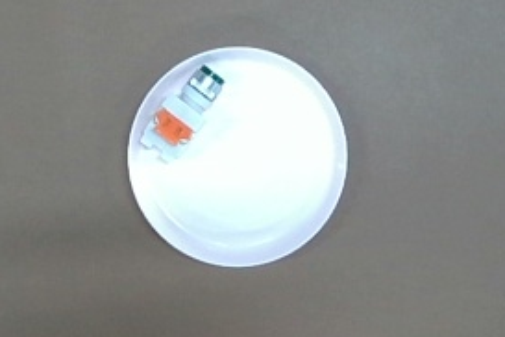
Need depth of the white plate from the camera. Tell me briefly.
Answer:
Roughly 619mm from the viewpoint.
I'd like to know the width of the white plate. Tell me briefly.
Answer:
Looks like 183mm.
